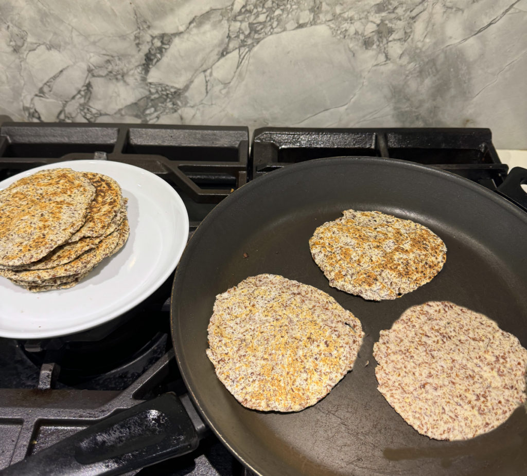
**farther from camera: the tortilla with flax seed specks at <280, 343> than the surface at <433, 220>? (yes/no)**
No.

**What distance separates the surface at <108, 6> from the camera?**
Roughly 50.6 centimetres from the viewpoint.

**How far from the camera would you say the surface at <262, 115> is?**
Its depth is about 60.0 centimetres.

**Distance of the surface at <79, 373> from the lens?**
Around 47.7 centimetres.

